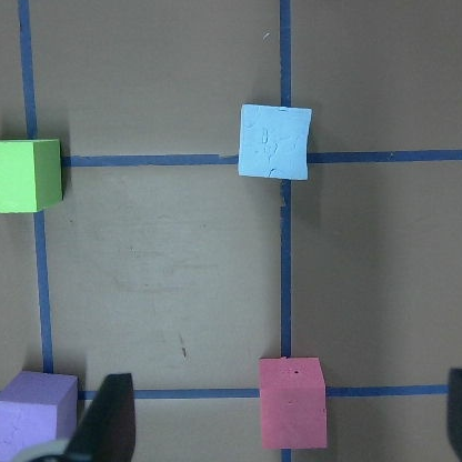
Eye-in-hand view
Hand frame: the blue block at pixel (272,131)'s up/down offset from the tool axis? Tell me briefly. Approximately 8 cm up.
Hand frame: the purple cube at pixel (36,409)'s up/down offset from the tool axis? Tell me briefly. Approximately 17 cm down.
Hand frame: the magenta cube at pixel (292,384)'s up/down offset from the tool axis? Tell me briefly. Approximately 15 cm down.
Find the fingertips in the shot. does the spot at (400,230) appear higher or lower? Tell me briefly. The spot at (400,230) is higher in the shot.
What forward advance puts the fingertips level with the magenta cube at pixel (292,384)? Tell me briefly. Looks like 30 cm.
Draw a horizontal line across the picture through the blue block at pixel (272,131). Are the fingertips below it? Yes.
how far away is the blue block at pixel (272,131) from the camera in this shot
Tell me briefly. Roughly 43 cm.
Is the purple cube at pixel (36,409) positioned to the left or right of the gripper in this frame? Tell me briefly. I'm going with left.
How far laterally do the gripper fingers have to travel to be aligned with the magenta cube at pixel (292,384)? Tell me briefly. Around 3 cm to the right.
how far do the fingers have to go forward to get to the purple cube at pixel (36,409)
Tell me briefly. Roughly 29 cm ahead of the tips.
